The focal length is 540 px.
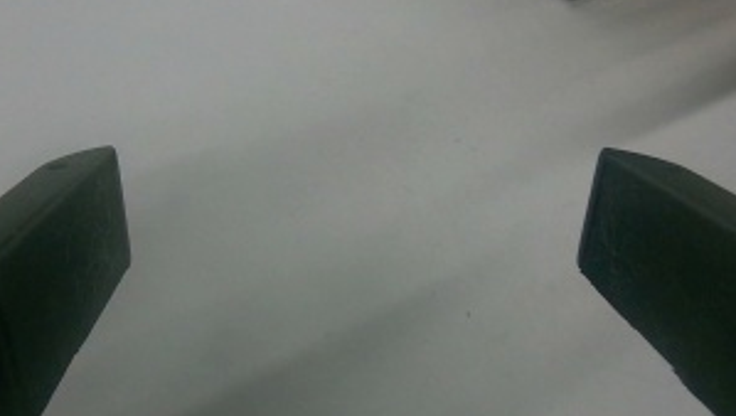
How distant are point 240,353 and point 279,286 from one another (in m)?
0.018

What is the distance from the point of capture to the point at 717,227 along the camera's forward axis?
7.5 centimetres

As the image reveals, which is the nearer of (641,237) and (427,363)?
(641,237)

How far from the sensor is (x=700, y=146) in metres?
0.173

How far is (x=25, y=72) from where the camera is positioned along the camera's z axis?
5.31 inches

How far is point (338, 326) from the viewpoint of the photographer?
127mm

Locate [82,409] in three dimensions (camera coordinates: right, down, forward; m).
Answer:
(-0.060, 0.043, 0.108)

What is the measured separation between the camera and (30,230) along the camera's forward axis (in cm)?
6.4

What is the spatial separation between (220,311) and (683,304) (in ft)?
0.295

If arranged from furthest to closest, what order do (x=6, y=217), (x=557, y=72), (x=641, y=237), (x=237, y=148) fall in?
(x=557, y=72)
(x=237, y=148)
(x=641, y=237)
(x=6, y=217)

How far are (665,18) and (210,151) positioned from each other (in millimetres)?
164

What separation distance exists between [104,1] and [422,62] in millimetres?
97

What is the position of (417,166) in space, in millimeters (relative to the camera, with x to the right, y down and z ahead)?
(13, -12, 149)

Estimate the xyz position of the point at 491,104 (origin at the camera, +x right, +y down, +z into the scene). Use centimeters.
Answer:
(3.6, -3.1, 16.3)

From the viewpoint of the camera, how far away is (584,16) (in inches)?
7.31

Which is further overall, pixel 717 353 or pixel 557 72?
pixel 557 72

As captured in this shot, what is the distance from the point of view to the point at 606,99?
17.3cm

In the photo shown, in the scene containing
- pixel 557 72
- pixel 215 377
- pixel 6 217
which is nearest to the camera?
pixel 6 217

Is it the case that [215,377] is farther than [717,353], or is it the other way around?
[215,377]

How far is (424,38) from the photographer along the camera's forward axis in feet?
0.550

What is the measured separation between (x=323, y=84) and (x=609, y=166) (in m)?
0.085

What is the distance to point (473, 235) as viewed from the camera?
14.4cm

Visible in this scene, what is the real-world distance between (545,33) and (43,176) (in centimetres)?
15.7
